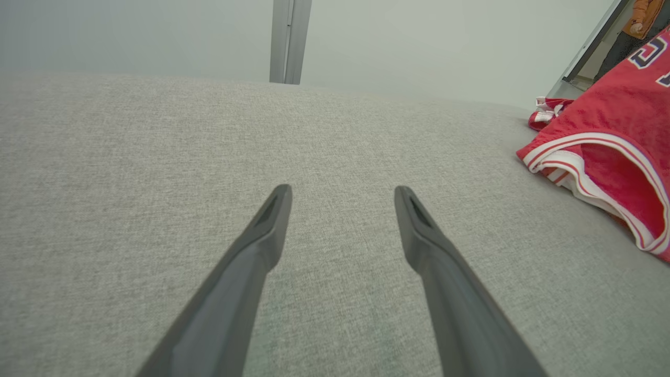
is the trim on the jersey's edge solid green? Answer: No, it's white with red striping.
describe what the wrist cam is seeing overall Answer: A grey, fabric-textured surface fills most of the view, with two dark gripper fingers reaching in from the bottom. A red jersey with white trim lies on the right side, and a pale panelled wall stands behind. Part of a person in brown and dark clothing shows in the top right corner.
What's the depth of the point at 224,134 in this frame (centimetres)? A rough figure will do. Write numbers in words. Answer: twenty-one centimetres
Between the point at 331,265 and the garment seen at 618,136, which is nearer the lens? Answer: the point at 331,265
Is the point at 608,106 at less than 50 centimetres from the camera? Return a boolean. Answer: true
What is the true 3D distance from the point at 224,134 to the point at 505,215 (centimetres)? A rough figure will do. Write numbers in words. Answer: twenty-four centimetres
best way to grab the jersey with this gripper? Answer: Pinch a raised fold or trimmed edge, then lift gently.
